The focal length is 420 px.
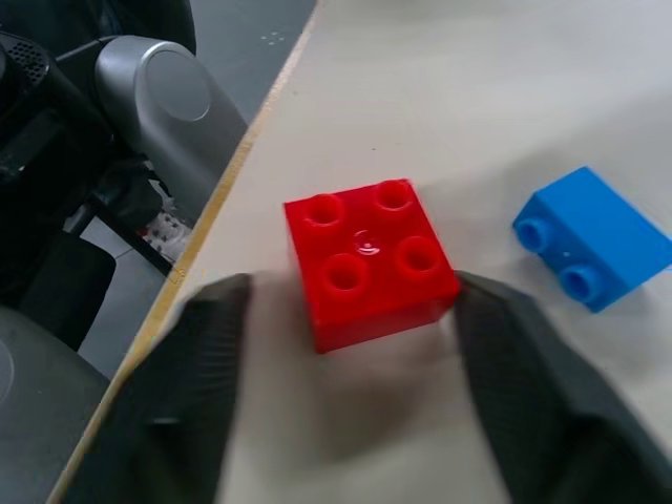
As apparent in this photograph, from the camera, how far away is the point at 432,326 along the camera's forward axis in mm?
105

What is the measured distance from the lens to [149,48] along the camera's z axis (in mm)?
286

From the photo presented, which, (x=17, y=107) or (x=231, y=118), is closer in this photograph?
(x=17, y=107)

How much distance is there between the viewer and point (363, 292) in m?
0.087

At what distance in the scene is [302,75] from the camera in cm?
15.4

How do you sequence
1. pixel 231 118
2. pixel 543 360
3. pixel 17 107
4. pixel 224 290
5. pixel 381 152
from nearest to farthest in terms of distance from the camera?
pixel 543 360, pixel 224 290, pixel 381 152, pixel 17 107, pixel 231 118

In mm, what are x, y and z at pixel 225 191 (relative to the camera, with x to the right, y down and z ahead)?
(-32, -18, 125)

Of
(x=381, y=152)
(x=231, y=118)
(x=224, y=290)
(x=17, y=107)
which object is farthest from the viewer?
(x=231, y=118)

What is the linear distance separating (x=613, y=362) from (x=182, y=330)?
3.96 inches

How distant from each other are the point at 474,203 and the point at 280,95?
3.03 inches

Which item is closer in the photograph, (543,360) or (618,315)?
(543,360)

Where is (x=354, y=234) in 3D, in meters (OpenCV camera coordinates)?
(0.005, -0.004, 0.094)

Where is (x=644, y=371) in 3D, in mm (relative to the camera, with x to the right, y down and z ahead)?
(76, 29, 100)

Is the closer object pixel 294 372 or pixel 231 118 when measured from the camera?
pixel 294 372

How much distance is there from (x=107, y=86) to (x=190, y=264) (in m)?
0.237

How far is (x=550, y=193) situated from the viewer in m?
0.108

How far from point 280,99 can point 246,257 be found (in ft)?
0.214

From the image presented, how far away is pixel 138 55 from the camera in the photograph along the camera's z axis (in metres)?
0.282

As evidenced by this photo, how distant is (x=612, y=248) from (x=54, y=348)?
0.270m

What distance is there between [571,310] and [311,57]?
12.5cm

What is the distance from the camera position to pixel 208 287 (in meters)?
0.091

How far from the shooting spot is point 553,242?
11.0 centimetres

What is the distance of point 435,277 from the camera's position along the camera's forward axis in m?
0.089
